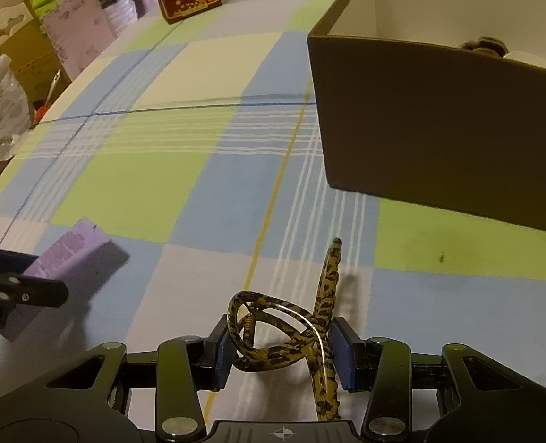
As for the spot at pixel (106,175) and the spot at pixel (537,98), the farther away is the spot at pixel (106,175).
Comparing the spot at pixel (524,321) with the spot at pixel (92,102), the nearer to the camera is the spot at pixel (524,321).
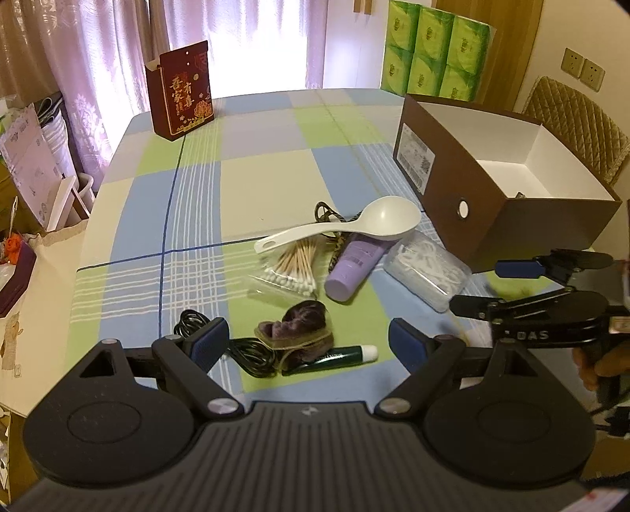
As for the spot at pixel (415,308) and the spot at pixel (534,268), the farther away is the spot at pixel (415,308).
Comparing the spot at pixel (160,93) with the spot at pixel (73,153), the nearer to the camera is the spot at pixel (160,93).
